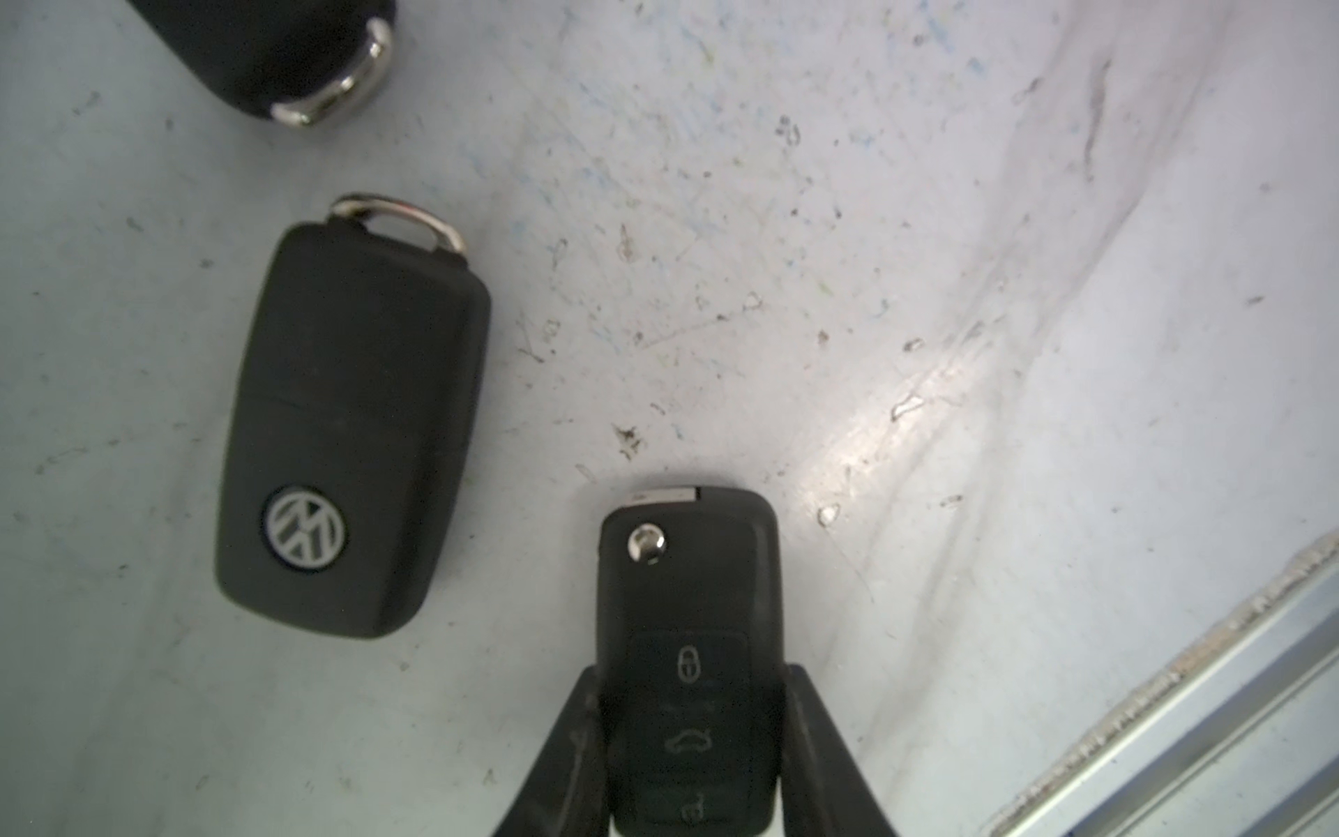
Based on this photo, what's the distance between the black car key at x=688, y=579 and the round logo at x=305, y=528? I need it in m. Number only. 0.061
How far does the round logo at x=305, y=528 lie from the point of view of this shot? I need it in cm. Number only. 7.3
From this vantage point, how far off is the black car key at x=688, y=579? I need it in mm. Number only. 78
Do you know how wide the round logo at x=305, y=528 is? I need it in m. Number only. 0.013
